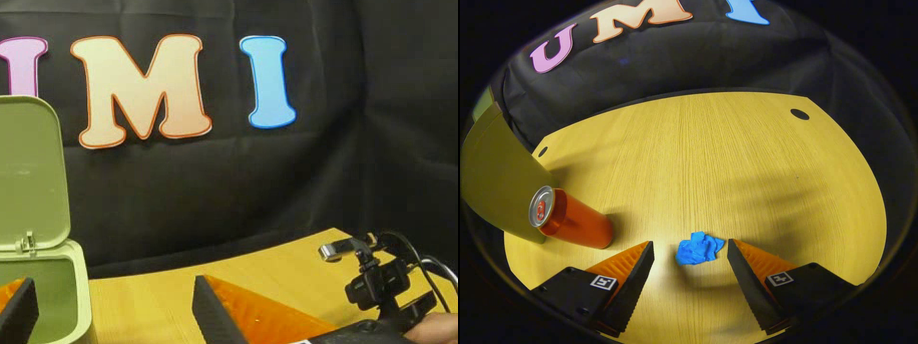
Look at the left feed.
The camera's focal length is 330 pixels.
Q: camera to the desk near (x=149, y=334) distance pls
I need it in centimeters. Number only.
A: 49.0
Q: Does the spot at (x=2, y=30) or the spot at (x=13, y=189) sit farther from the camera?
A: spot at (x=2, y=30)
Q: In this picture, how far from the camera is the spot at (x=312, y=154) (centimeters)? Number only.
A: 96.1
Q: Does the spot at (x=140, y=136) sit beyond the 30 centimeters mark from the camera? Reply YES or NO.
A: YES
